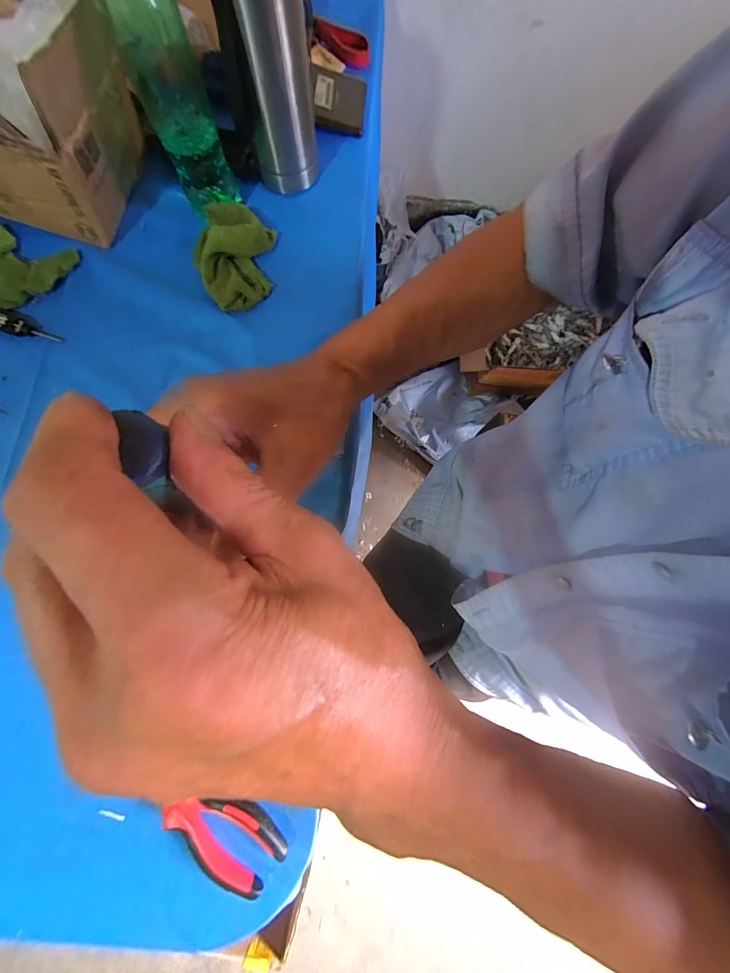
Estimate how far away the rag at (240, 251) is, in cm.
39.9
